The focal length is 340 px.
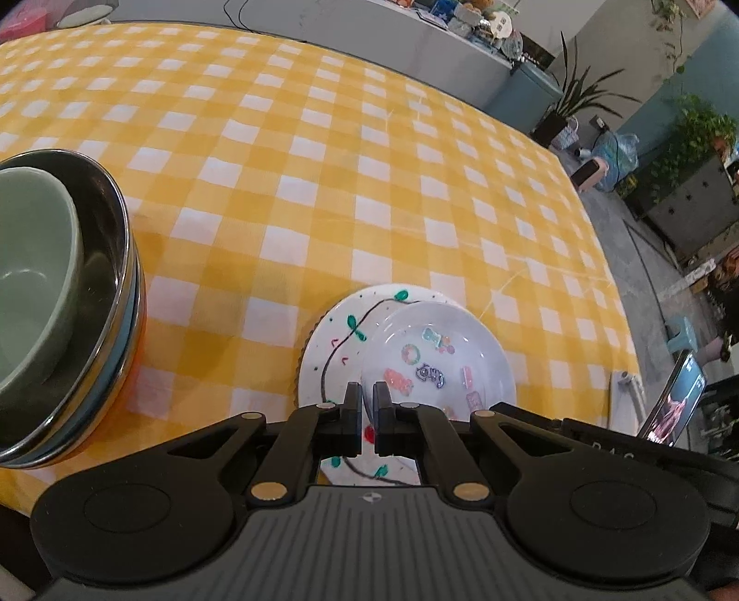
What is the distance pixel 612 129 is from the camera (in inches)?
68.07

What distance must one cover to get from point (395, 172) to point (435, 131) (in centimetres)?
13.1

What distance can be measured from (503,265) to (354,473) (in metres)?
0.243

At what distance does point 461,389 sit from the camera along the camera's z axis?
0.192 meters

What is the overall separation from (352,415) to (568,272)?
369 mm

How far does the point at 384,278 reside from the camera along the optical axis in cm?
25.1

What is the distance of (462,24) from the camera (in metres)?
1.212

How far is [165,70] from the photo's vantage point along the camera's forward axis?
0.871ft

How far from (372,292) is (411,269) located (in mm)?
62

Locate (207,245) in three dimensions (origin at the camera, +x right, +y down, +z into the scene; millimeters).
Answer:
(-107, -41, 206)

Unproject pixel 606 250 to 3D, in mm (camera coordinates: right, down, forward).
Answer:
(1207, -295, 1452)

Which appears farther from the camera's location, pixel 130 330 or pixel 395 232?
pixel 395 232

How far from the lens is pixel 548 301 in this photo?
32.6cm

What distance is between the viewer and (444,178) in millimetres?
342

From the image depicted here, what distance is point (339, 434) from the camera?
9.7 centimetres

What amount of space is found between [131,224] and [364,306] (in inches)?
6.62

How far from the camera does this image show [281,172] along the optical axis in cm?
25.8

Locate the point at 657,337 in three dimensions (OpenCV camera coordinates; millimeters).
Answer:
(1554, 156, 1384)

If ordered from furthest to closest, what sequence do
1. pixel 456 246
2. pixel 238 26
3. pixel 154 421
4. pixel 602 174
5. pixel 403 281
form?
pixel 602 174 → pixel 238 26 → pixel 456 246 → pixel 403 281 → pixel 154 421

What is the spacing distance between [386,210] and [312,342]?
0.149 meters

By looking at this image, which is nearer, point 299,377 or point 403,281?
point 299,377

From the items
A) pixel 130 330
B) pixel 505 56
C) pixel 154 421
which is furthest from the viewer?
pixel 505 56

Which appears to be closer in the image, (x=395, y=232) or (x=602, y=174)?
(x=395, y=232)
